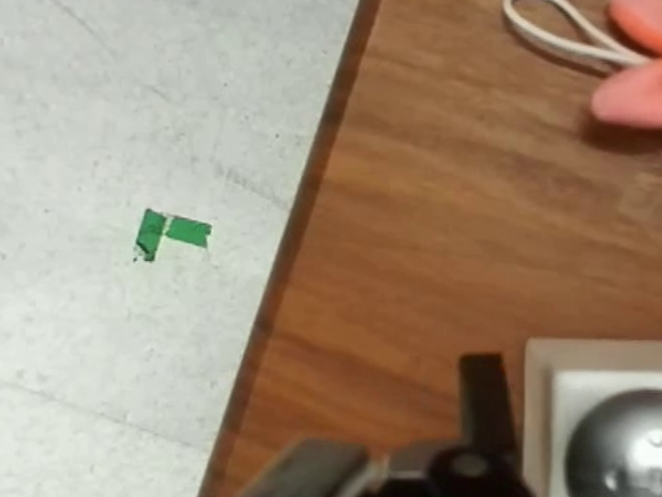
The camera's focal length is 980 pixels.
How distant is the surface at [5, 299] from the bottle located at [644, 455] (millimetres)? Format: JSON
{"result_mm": 1003}
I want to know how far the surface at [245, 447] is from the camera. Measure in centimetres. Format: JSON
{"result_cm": 23.0}
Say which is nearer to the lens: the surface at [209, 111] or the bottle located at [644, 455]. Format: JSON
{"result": "bottle located at [644, 455]"}
